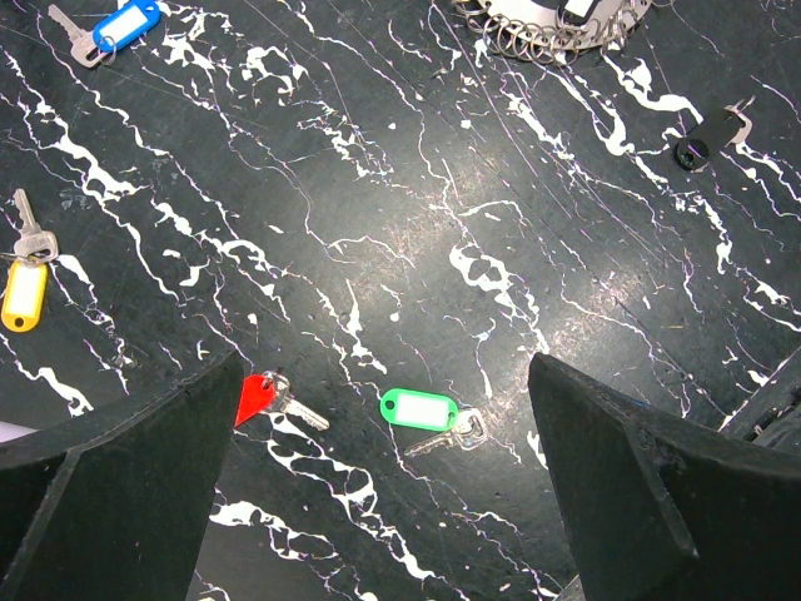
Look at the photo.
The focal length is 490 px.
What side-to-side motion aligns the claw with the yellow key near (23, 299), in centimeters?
23.3cm to the left.
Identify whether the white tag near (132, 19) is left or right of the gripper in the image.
Left.
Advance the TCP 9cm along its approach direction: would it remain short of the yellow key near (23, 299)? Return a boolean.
True
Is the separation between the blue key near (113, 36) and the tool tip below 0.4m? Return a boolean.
True
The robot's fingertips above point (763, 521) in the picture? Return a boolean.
True.
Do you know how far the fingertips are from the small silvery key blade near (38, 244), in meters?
0.286m.
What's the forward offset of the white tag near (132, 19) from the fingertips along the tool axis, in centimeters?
27.2cm.
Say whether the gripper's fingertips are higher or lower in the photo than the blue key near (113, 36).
Lower.
